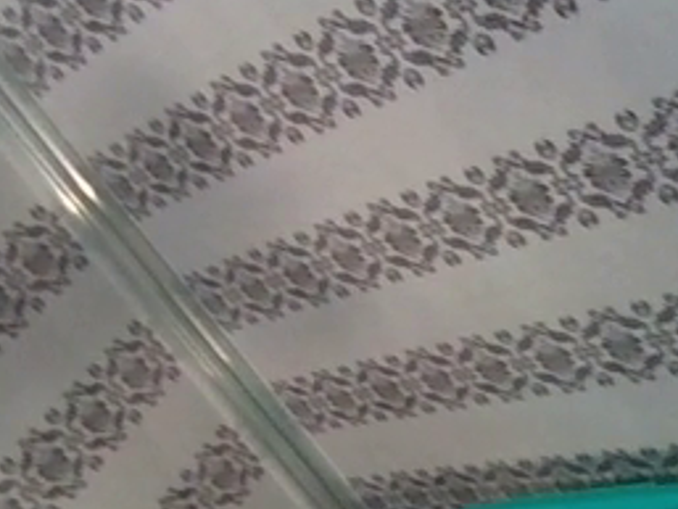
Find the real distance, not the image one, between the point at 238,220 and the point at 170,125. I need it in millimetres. 95
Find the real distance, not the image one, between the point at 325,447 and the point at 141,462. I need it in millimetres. 190
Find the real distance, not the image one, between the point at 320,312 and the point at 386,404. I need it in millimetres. 110
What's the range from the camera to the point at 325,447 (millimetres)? 1018
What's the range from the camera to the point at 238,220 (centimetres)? 87.3
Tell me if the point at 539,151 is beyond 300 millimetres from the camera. yep
